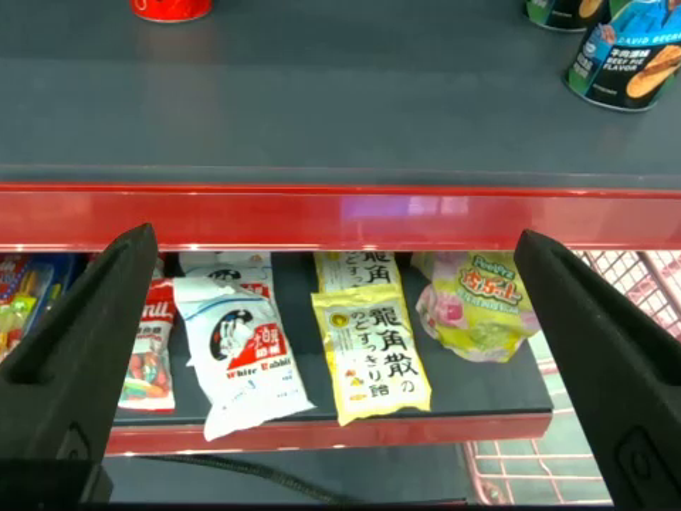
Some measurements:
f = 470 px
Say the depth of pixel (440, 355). Looks like 0.665 m.
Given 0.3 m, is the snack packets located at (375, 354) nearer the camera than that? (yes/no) no
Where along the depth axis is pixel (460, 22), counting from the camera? Somewhere near 0.396 m.
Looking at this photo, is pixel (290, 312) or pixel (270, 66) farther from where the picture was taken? Pixel (290, 312) sits farther back.
